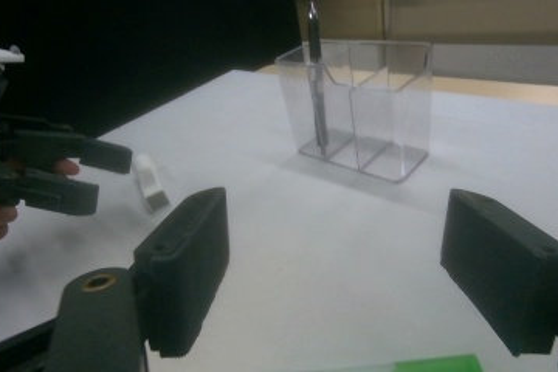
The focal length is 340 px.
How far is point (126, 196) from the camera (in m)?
0.365
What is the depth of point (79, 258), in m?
0.296
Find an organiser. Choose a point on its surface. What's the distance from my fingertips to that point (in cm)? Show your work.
Where the fingertips would meet: pixel (331, 205), depth ≈ 11.2 cm
Organiser: pixel (365, 109), depth ≈ 27.2 cm
Forward = object depth - fingertip depth = 27.2 - 11.2 = 16.0 cm
Right of the fingertips ≈ 4.0 cm
Down from the fingertips ≈ -6.8 cm
Distance = √(forward² + right² + down²) = √(16.0² + 4.0² + (-6.8)²) = 17.8 cm
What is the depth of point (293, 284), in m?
0.231
